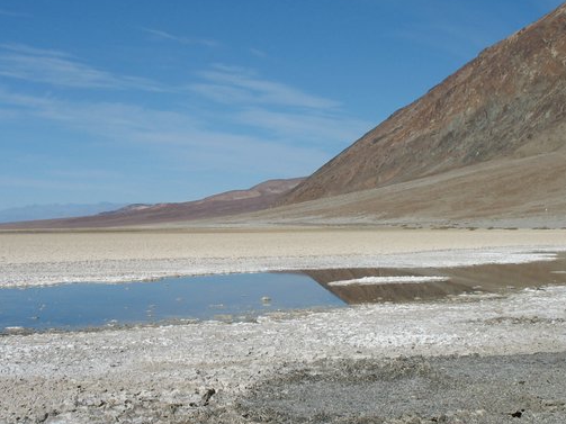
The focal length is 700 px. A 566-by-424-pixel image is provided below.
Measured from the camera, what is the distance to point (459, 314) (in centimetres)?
1218

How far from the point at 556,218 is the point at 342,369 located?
6086 centimetres

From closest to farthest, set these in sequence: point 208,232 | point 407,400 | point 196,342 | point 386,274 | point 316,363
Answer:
point 407,400
point 316,363
point 196,342
point 386,274
point 208,232

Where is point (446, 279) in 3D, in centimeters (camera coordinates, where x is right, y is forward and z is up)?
(437, 1884, -181)

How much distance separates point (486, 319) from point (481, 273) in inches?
362

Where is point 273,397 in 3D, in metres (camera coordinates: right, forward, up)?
(-0.09, 6.97, -1.84)

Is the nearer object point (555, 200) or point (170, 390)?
point (170, 390)

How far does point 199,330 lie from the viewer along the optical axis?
37.1 feet

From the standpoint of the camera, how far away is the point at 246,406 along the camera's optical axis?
6660 millimetres

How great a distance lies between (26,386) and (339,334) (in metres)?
4.69

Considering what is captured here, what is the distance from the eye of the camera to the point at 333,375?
7.91 metres

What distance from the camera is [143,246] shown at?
42.8 meters

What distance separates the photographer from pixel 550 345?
909 centimetres

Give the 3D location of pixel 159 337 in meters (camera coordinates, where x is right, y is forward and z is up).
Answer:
(-1.88, 10.66, -1.91)

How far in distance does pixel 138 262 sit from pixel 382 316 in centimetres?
1790

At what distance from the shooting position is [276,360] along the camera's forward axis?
8778 mm

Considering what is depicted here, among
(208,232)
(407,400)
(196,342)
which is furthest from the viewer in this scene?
(208,232)

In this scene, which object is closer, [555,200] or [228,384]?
[228,384]

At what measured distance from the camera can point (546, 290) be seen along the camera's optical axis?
1533 centimetres

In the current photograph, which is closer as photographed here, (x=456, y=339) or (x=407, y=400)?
(x=407, y=400)

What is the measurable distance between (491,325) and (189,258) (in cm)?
2120

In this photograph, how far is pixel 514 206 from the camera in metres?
79.0

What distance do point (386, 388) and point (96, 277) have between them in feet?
53.9
